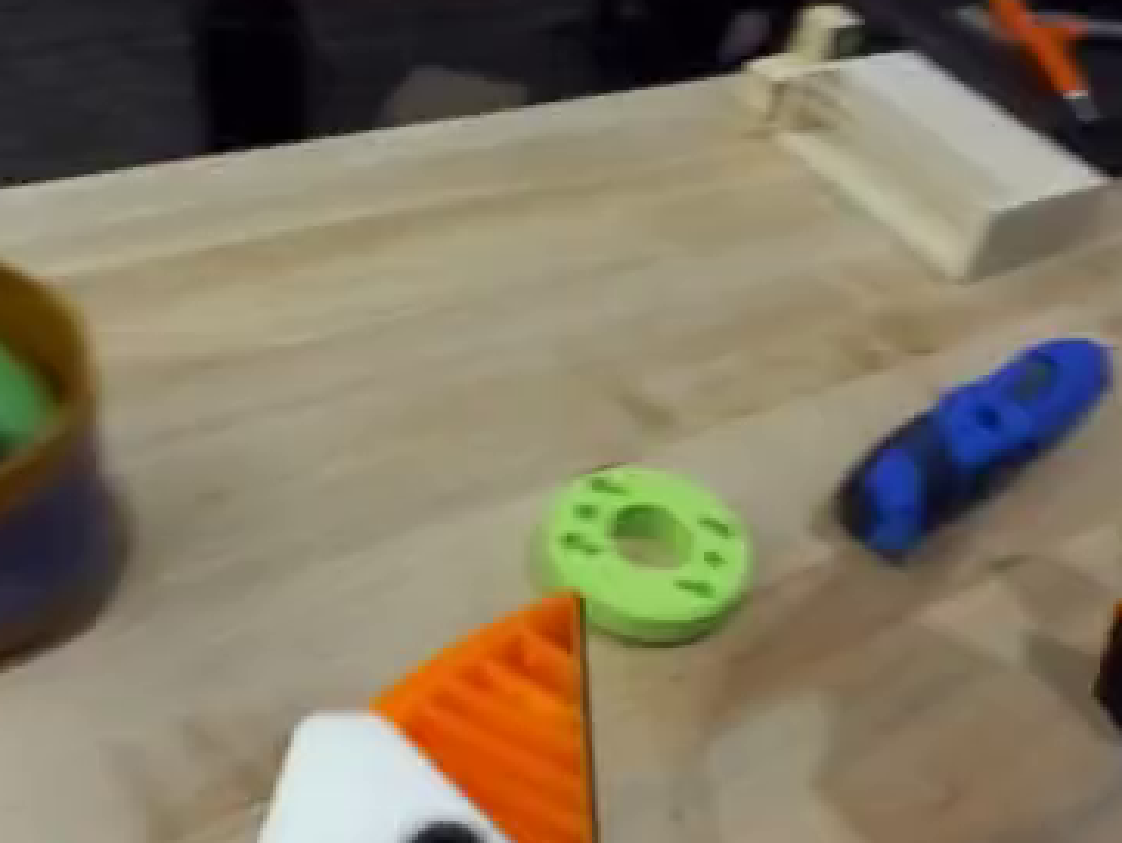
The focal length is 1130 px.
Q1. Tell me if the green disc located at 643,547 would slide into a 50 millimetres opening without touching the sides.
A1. no

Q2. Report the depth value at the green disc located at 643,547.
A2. Roughly 499 millimetres from the viewpoint.

